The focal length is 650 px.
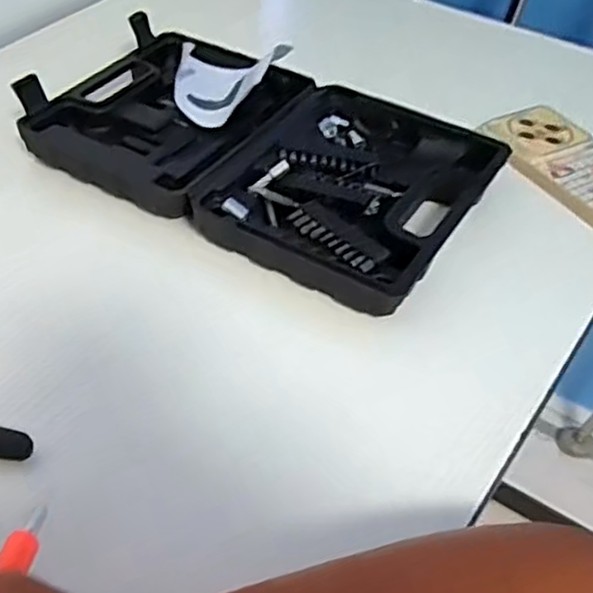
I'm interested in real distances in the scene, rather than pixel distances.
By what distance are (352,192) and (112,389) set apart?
23.5cm

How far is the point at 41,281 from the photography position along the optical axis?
0.455m

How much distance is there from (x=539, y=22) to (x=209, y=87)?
47.5cm

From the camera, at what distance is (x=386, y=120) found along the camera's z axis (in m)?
0.597

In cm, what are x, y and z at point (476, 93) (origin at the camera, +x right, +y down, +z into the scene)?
(21.3, -24.0, 91.5)

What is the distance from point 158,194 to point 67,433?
0.204m

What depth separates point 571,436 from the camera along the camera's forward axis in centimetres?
121.8

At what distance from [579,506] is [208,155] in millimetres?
974

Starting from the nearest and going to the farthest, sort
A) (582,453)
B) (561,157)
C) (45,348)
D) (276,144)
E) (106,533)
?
(106,533) → (45,348) → (276,144) → (561,157) → (582,453)

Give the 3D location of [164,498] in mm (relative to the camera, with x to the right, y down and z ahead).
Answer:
(-74, 113, 342)

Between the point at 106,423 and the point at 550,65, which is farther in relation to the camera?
the point at 550,65

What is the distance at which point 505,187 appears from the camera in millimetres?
590

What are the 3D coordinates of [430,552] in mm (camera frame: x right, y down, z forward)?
(53, 104, 257)

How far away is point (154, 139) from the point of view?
21.88 inches

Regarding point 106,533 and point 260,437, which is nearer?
point 106,533

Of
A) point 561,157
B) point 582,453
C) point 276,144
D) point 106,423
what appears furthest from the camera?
point 582,453

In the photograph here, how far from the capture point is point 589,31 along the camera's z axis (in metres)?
0.882

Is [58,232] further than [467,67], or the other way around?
[467,67]

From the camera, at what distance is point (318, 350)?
0.436 m

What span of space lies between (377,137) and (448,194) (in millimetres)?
91

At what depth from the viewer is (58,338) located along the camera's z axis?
41.2 cm

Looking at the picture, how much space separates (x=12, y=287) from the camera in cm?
44.8

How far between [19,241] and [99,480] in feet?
0.745
